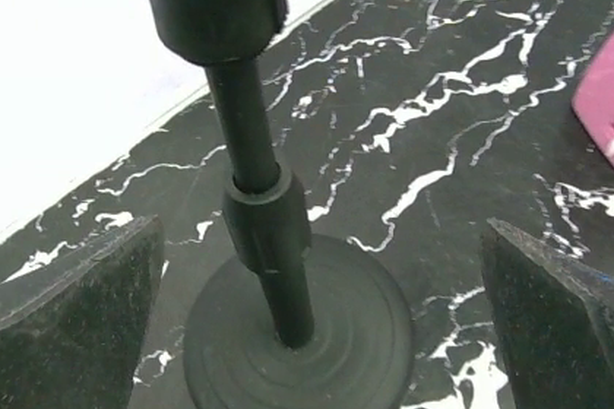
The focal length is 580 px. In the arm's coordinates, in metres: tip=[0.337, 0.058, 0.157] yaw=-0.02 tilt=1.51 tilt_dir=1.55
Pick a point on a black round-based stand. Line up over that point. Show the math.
Black round-based stand: at (288, 406)
Going straight down, the gripper lands at: (331, 376)
Gap right in the picture ~ -0.018 m
Gap up in the picture ~ -0.012 m
Picture right, in the arm's axes = (cos(yaw), sin(yaw)) = (cos(-0.02), sin(-0.02)) = (1.000, -0.020)
Picture up, in the arm's axes = (-sin(yaw), cos(yaw)) = (0.020, 1.000)
Move = gap right * picture right + gap up * picture up = -0.018 * (1.000, -0.020) + (-0.012) * (0.020, 1.000) = (-0.018, -0.012) m
Target = tip + move = (0.337, 0.058) + (-0.018, -0.012) = (0.319, 0.046) m
Length of the move = sqrt((-0.018)**2 + (-0.012)**2) = 0.022 m
Lined up before the move (within 0.02 m)? 0.022 >= 0.02, so no
